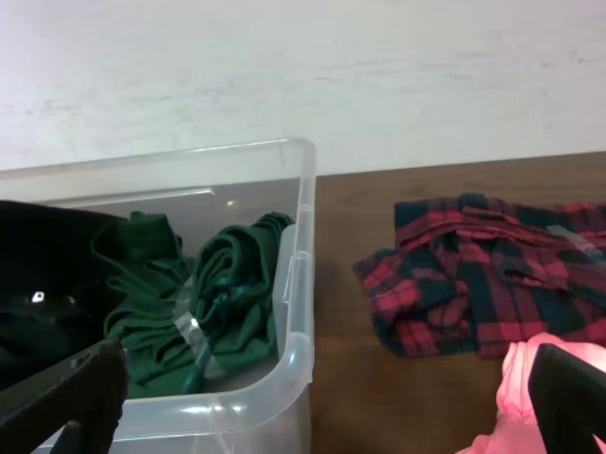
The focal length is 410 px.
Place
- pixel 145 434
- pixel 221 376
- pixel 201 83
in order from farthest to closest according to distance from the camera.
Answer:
pixel 201 83
pixel 221 376
pixel 145 434

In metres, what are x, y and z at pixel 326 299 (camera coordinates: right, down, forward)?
(0.022, 0.067, 0.381)

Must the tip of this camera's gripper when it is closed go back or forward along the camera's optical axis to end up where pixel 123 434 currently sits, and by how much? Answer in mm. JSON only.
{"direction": "forward", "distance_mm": 66}

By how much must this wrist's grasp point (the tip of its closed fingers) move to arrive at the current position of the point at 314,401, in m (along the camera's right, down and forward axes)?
(0.003, 0.088, 0.192)

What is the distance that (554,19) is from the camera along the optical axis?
506 millimetres

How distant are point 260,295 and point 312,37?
40.4 cm

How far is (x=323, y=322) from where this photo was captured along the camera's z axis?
35.4 centimetres

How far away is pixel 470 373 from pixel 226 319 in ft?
0.572

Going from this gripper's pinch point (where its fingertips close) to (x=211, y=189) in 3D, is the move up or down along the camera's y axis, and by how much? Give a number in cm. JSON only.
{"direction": "up", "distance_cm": 6.8}

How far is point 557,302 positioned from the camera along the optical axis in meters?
0.276

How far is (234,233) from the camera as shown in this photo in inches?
11.57

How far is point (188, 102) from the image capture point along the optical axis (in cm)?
59.7

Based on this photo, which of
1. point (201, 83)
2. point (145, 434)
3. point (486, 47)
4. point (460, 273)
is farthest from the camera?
point (201, 83)

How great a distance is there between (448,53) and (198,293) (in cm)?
45.8

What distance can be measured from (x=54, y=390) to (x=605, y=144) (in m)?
0.715

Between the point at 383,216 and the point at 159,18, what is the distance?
0.391 meters

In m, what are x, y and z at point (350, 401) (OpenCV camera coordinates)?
(0.033, 0.121, 0.282)

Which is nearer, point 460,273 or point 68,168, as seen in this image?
point 460,273

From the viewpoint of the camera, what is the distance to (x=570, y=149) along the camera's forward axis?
0.581m

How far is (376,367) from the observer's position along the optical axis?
0.302 metres

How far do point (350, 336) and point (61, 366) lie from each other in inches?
10.92

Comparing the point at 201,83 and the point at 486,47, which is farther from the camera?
the point at 201,83

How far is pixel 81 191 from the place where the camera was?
39.5cm

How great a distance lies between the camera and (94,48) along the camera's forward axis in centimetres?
57.1

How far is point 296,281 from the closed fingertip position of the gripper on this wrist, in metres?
0.098

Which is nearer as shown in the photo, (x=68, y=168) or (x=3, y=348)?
(x=3, y=348)

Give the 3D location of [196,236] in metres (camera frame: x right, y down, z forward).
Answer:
(-0.102, 0.009, 0.402)
